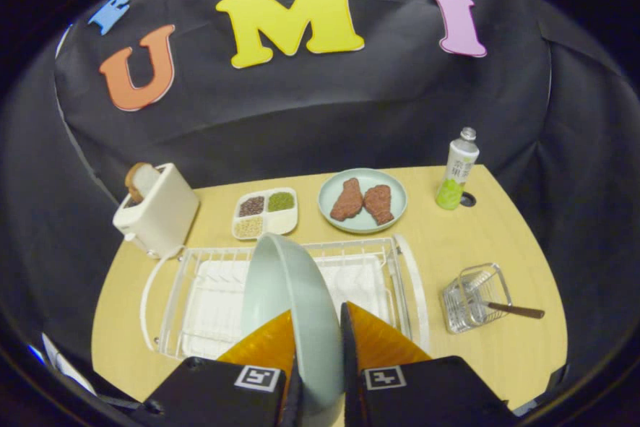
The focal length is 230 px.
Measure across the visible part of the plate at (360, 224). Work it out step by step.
Actual span ≈ 21.4 cm
Edge pixels: (318, 201), (406, 201)
Apparent span = 406 − 318 = 88 px
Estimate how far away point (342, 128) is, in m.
0.633
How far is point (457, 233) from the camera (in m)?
0.456
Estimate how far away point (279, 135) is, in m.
0.638
